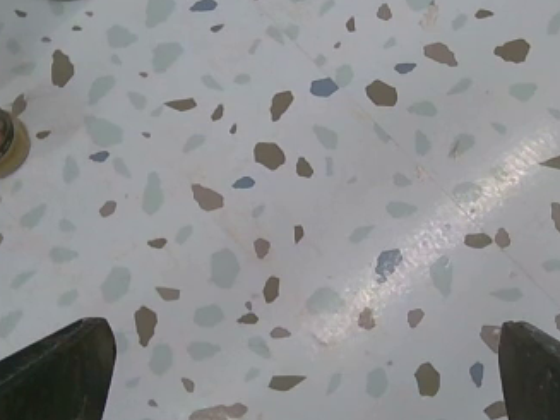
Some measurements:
(1) The spot at pixel x=418, y=388 or the spot at pixel x=369, y=103: which one is farther away from the camera?
Solution: Measured from the camera, the farther of the spot at pixel x=418, y=388 and the spot at pixel x=369, y=103 is the spot at pixel x=369, y=103.
(2) What's the camera depth reading for the spot at pixel x=408, y=146, in inches?
Solution: Measured from the camera, the spot at pixel x=408, y=146 is 14.1 inches away.
(3) what is distance of the spot at pixel x=4, y=81 to the camera
Give it in inches.
Solution: The estimated depth of the spot at pixel x=4, y=81 from the camera is 16.2 inches.
(4) If I'm looking through this camera, how far away is the spot at pixel x=386, y=90, in inches?
Solution: Looking through the camera, the spot at pixel x=386, y=90 is about 14.5 inches away.
(5) If I'm looking through this camera, how far away is the spot at pixel x=309, y=180, in inches?
Solution: As far as I can tell, the spot at pixel x=309, y=180 is 14.2 inches from the camera.
(6) What is the depth value of the spot at pixel x=295, y=235, in inches?
Solution: The camera sees the spot at pixel x=295, y=235 at a depth of 13.9 inches.
